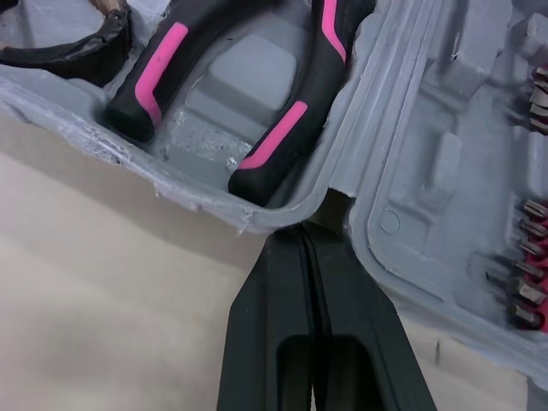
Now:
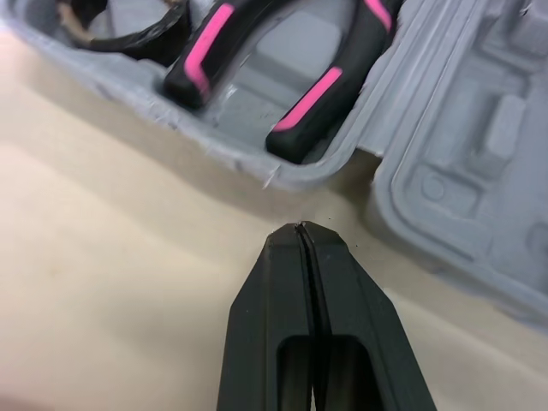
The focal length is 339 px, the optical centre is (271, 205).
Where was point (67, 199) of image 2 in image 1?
out of view
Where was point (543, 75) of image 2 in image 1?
[469, 115]
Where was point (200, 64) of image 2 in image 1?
[153, 91]
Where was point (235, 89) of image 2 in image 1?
[186, 116]
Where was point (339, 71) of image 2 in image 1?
[304, 106]
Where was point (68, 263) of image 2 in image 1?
out of view
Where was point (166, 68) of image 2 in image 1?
[103, 89]
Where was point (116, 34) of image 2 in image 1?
[36, 42]
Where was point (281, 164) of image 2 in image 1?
[255, 210]
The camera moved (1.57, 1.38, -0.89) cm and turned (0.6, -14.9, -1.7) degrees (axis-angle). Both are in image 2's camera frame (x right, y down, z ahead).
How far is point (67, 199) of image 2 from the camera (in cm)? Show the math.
Same point in image 1: out of view, so can't triangulate
Depth ≈ 11.3 cm
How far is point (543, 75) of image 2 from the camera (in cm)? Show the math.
Same point in image 1: (469, 115)
Lens distortion: too large to triangulate
Depth ≈ 11.6 cm
